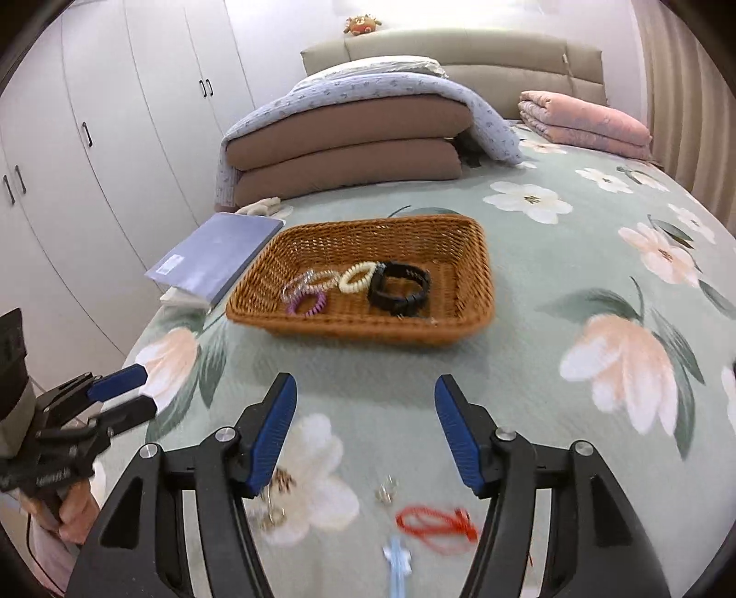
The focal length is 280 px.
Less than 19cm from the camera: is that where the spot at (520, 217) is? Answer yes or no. No.
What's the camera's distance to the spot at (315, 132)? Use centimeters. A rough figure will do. 56cm.
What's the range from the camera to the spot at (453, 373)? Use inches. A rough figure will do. 10in.
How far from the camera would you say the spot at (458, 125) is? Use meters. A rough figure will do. 0.53m.
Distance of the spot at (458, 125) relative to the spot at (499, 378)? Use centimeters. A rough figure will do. 57cm.
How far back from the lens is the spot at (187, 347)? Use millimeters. 353mm.
